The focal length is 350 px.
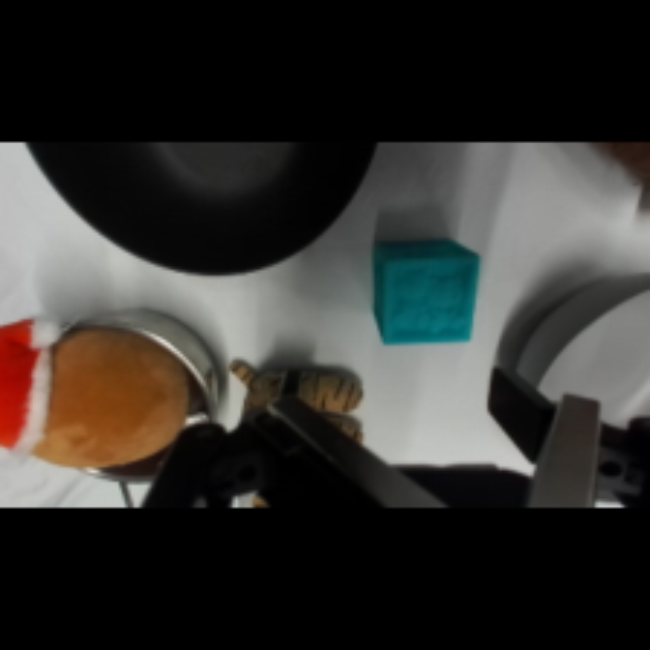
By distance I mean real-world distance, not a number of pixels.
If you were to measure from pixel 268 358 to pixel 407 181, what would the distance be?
6.45 inches

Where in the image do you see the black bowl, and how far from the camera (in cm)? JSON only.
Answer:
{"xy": [204, 195], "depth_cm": 23.0}

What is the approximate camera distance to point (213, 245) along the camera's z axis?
8.26 inches

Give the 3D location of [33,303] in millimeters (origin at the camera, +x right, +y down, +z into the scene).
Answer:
(-218, -20, 261)

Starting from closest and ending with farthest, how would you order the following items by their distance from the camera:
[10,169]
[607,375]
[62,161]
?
[62,161] < [10,169] < [607,375]

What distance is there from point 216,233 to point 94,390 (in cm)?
11.7

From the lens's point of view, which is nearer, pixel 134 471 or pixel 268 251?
pixel 268 251

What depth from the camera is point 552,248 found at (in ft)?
0.813

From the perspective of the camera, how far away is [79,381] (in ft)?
0.658

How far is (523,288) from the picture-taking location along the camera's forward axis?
0.849 ft

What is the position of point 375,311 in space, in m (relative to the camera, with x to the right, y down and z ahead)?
(0.035, -0.013, 0.251)

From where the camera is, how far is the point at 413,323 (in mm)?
216

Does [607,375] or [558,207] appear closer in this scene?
[558,207]

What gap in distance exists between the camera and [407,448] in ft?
1.027

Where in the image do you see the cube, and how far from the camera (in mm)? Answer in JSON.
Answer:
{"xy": [425, 291], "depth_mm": 207}

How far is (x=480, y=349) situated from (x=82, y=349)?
0.898ft

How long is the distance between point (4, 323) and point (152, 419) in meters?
0.156

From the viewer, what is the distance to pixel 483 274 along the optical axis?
10.02 inches

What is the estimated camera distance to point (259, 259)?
0.192 meters
